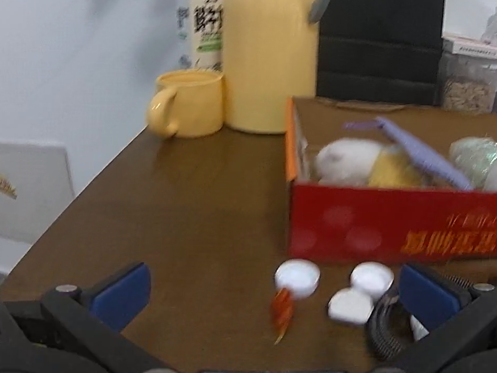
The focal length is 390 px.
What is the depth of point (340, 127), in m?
0.47
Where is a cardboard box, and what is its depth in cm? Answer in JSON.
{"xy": [334, 223], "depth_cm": 26.9}
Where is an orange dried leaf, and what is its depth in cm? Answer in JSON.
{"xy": [282, 306], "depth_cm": 23.5}
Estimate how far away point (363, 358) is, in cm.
21.0
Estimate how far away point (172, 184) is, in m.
0.40
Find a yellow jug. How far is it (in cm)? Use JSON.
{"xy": [273, 10], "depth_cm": 47.6}
